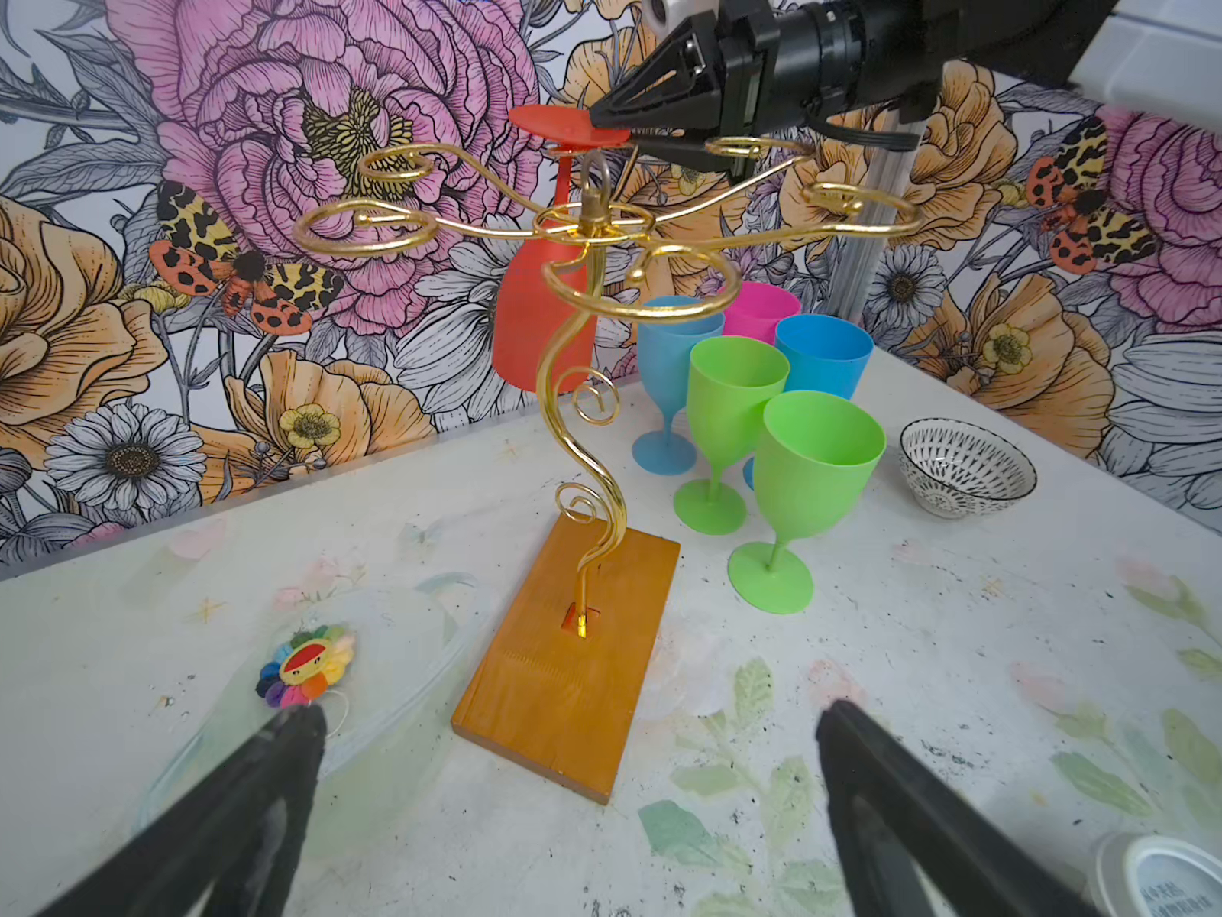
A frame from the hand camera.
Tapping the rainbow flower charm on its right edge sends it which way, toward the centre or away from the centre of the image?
away from the centre

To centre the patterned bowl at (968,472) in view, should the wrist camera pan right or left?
right

